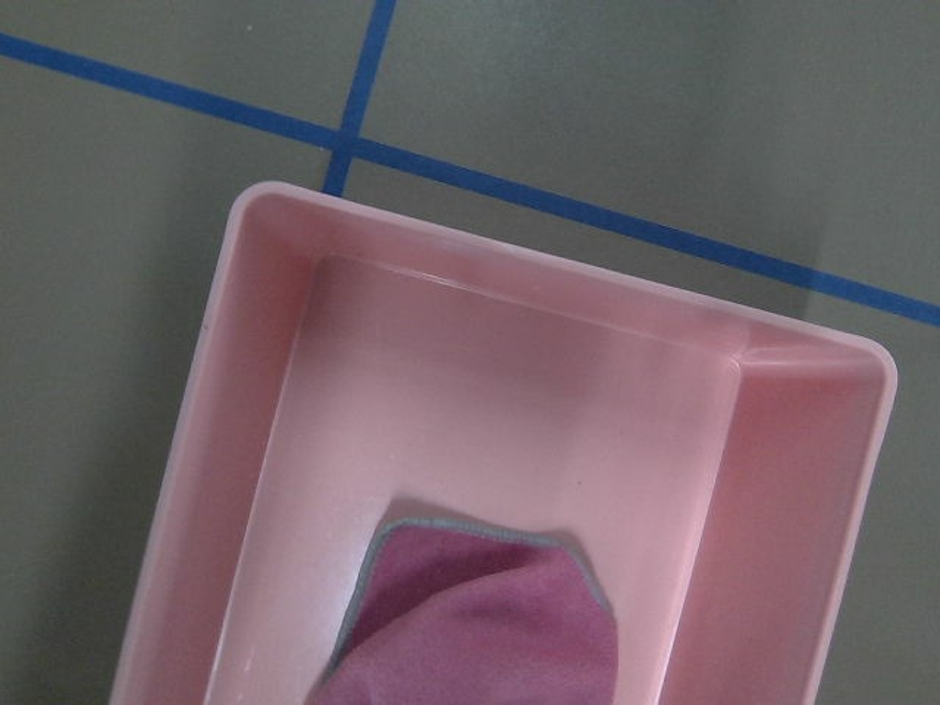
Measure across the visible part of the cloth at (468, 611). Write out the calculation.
True span ≈ 12.9 cm
Edge pixels: (347, 611), (610, 611)
Span in the image = 610 − 347 = 263 px
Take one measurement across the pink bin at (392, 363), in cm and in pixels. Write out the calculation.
True span ≈ 24.4 cm
Edge pixels: (175, 438), (838, 604)
Span in the image = √((838 − 175)² + (604 − 438)²) = 683 px
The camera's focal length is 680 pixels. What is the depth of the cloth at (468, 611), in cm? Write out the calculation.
Distance from the camera = focal length × true span ÷ span in the image = 680 × 12.9 ÷ 263 = 33.4 cm
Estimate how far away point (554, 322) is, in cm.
33.5
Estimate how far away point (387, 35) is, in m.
0.332
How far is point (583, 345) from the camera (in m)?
0.336
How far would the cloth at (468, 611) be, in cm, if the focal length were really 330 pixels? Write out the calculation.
Distance from the camera = focal length × true span ÷ span in the image = 330 × 12.9 ÷ 263 = 16.2 cm
